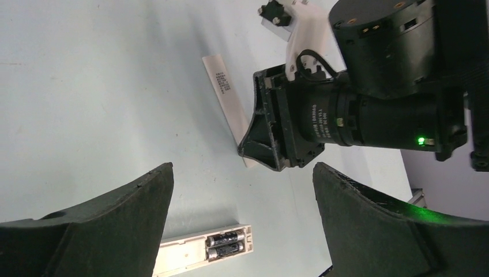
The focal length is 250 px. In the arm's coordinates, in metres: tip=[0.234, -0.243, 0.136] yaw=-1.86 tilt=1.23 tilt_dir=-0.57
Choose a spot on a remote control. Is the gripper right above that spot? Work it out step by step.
Remote control: at (181, 254)
Going straight down, the gripper lands at: (164, 185)
Offset right in the picture ≈ 0.013 m
Offset up in the picture ≈ -0.063 m
Picture right, in the arm's axes = (cos(yaw), sin(yaw)) = (cos(-1.86), sin(-1.86)) = (-0.285, -0.958)
Picture up, in the arm's axes = (-sin(yaw), cos(yaw)) = (0.958, -0.285)
Move = offset right * picture right + offset up * picture up = 0.013 * (-0.285, -0.958) + (-0.063) * (0.958, -0.285) = (-0.064, 0.006) m
Target = tip + move = (0.234, -0.243) + (-0.064, 0.006) = (0.170, -0.237) m
Length of the move = sqrt((-0.064)^2 + 0.006^2) = 0.064 m
Lined up (within 0.02 m)? 0.064 >= 0.02, so no
